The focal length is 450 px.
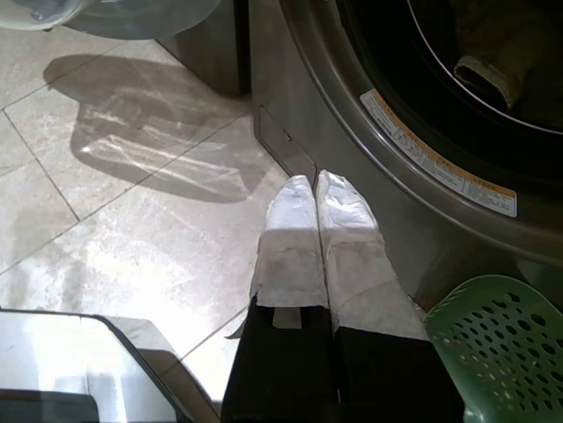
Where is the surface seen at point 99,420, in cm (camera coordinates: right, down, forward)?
(-20.8, 23.8, 50.6)

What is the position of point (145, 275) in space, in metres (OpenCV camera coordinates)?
(-0.252, 0.118, 0.824)

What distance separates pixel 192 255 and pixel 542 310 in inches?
22.62

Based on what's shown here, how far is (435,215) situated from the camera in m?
0.572

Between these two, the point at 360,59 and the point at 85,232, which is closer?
the point at 360,59

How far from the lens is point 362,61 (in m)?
0.529

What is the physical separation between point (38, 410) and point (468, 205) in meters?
0.560

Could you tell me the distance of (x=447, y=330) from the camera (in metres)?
0.715

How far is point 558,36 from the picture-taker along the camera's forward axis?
53.6cm

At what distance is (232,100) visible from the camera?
983 mm

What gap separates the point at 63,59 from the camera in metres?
1.006

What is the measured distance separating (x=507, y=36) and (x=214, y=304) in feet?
2.024

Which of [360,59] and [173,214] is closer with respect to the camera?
[360,59]

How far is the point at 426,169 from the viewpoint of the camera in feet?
1.886

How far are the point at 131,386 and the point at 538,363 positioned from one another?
52.3 centimetres

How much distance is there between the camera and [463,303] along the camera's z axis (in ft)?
1.946

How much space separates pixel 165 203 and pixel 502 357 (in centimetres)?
64.2

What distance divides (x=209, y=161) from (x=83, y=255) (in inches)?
11.99

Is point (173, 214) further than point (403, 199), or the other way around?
point (173, 214)

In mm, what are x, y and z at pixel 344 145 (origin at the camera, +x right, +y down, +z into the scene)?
(90, -95, 642)

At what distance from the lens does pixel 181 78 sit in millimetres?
1001
